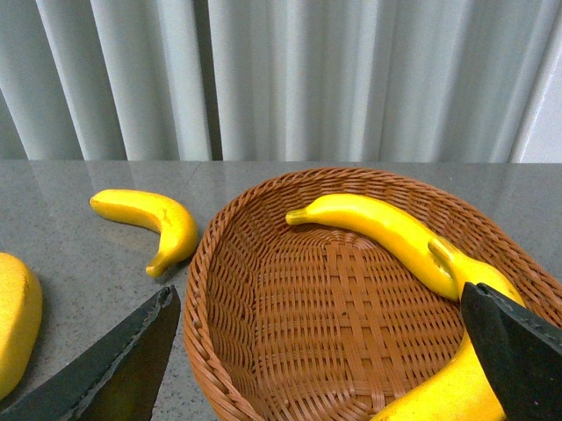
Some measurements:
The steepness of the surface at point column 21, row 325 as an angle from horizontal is 71 degrees.
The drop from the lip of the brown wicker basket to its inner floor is 0.054 meters.
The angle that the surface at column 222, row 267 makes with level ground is 66 degrees.
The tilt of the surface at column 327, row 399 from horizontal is 5 degrees.
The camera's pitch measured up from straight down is 61 degrees.
